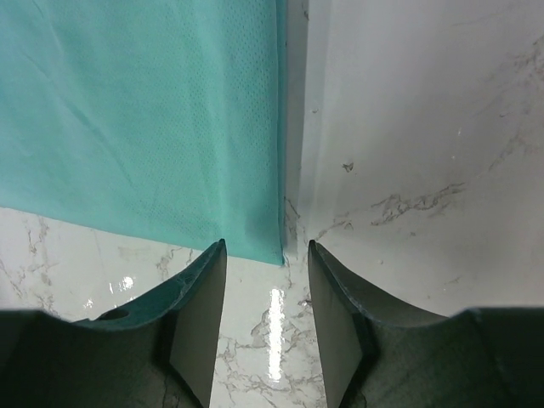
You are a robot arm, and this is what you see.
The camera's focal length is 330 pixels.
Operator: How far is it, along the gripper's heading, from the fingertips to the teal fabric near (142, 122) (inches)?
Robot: Roughly 2.0in
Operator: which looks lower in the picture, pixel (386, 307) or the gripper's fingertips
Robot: Pixel (386, 307)
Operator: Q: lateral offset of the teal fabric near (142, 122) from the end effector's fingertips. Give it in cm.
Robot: 5.9cm left
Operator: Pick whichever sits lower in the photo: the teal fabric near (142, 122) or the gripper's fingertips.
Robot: The gripper's fingertips
